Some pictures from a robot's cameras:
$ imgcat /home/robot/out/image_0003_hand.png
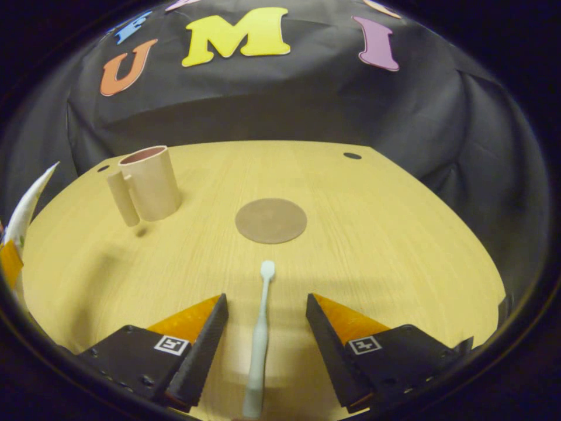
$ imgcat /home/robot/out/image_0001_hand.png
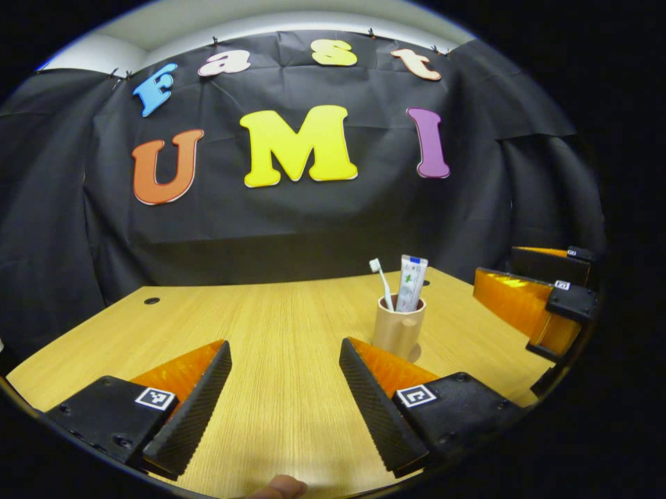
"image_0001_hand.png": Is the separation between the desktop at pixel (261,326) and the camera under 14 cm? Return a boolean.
false
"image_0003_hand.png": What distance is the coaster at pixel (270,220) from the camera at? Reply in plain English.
The distance between the camera and the coaster at pixel (270,220) comes out to 23.8 cm.
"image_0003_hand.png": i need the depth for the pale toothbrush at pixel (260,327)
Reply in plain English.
Measured from the camera, the pale toothbrush at pixel (260,327) is 11.6 cm away.
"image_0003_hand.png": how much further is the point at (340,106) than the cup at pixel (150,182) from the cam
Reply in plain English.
Behind the cup at pixel (150,182), at a greater camera distance, sits the point at (340,106), by 29.3 cm.
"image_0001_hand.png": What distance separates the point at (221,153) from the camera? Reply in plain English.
The camera is separated from the point at (221,153) by 47.6 cm.
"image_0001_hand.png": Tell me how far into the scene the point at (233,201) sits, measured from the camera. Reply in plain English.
The camera sees the point at (233,201) at a depth of 50.3 cm.
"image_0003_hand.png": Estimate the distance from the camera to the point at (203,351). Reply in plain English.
The distance from the camera to the point at (203,351) is 6.5 cm.
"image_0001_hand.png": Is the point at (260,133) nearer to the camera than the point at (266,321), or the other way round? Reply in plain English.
Of the point at (266,321) and the point at (260,133), the camera is closer to the point at (266,321).
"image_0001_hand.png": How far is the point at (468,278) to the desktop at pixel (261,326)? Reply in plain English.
The direct distance between the point at (468,278) and the desktop at pixel (261,326) works out to 68.0 cm.
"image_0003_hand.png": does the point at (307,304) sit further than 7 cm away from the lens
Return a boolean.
true
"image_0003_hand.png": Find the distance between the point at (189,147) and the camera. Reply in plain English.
The distance between the lens and the point at (189,147) is 55.4 cm.
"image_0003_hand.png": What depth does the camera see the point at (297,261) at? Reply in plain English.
From where the picture was taken, the point at (297,261) is about 18.4 cm away.
